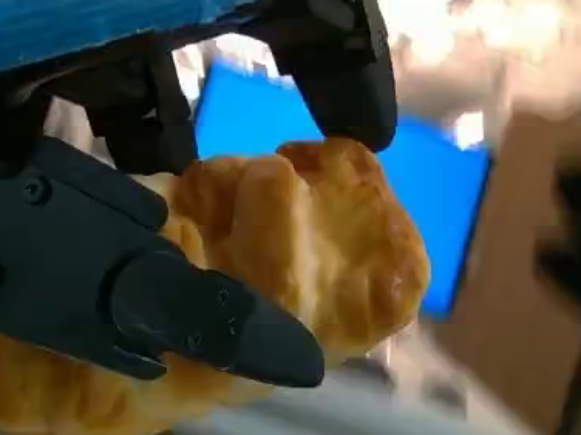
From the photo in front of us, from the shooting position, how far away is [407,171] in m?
1.166

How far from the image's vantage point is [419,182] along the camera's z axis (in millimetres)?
1172

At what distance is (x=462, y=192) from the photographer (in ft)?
3.918

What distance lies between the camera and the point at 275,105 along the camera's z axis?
38.65 inches

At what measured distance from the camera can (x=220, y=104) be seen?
37.78 inches
